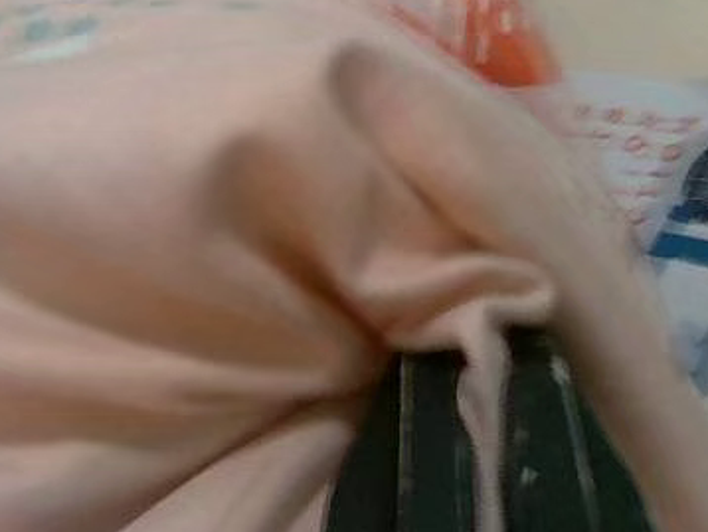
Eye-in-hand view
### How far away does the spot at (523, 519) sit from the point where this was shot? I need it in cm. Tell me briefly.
Its depth is about 6.9 cm.

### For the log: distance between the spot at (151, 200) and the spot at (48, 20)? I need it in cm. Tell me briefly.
Approximately 7.2 cm.

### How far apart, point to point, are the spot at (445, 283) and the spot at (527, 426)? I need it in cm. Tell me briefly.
About 1.8 cm apart.

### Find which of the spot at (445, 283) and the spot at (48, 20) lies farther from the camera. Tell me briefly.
It would be the spot at (48, 20).

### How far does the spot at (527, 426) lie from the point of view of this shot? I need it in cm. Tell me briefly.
About 7.6 cm.

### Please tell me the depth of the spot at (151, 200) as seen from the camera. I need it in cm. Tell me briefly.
Roughly 8.4 cm from the viewpoint.

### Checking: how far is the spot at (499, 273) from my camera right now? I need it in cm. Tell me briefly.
Maybe 8.7 cm.

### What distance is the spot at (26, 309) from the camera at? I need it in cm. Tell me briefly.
Looks like 9.3 cm.

